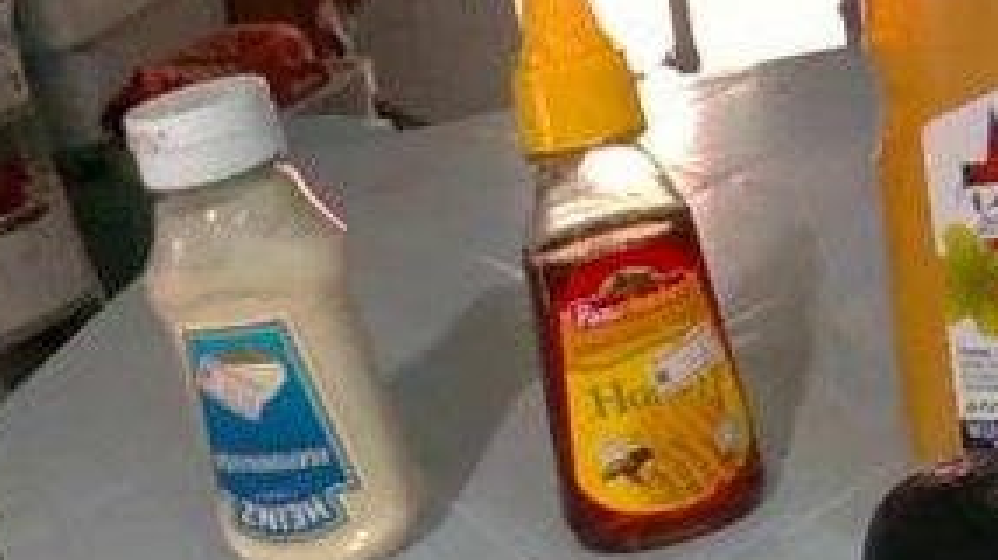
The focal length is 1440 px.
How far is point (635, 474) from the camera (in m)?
0.382
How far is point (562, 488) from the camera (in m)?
0.402
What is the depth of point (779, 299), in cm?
52.1
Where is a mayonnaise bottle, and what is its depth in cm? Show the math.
Position in the image: (250, 253)
Edge pixels: (181, 356), (351, 302)
Size in the image = sqrt((351 - 181)**2 + (356 - 302)**2) = 178 px
Actual size ~ 5.0 cm
Depth = focal length * actual size / size in the image = 1440 * 5.0 / 178 = 40.4 cm
